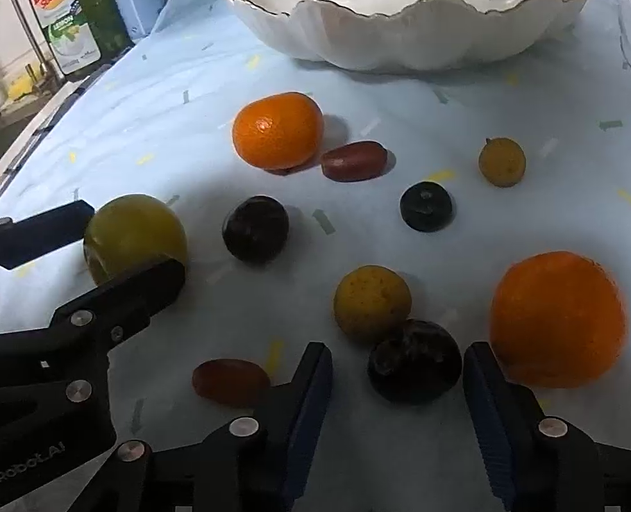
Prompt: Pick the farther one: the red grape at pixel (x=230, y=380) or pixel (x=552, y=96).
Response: pixel (x=552, y=96)

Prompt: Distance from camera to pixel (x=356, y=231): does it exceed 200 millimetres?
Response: no

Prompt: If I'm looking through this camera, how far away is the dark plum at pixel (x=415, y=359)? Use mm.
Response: approximately 107 millimetres

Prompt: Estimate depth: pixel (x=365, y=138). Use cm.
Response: approximately 20.0 centimetres

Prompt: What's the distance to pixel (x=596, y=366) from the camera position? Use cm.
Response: approximately 8.6 centimetres

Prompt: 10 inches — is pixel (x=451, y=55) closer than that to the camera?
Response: yes

